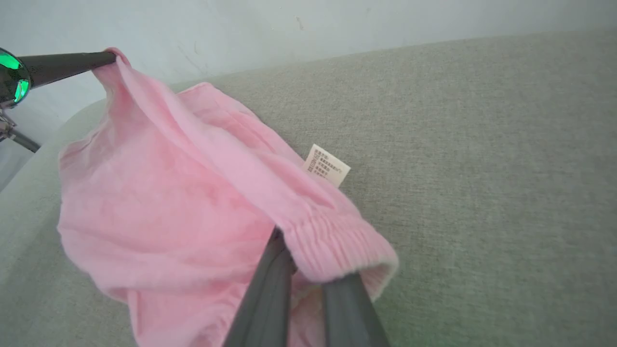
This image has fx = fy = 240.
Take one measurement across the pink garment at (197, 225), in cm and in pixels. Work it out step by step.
Actual size ≈ 14.1 cm
Endpoints: (127, 303), (278, 137)
Apparent size = √((278 − 127)² + (303 − 137)²) = 224 px
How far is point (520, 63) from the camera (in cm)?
18.2
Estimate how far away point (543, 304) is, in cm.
9.4
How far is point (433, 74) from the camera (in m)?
0.201
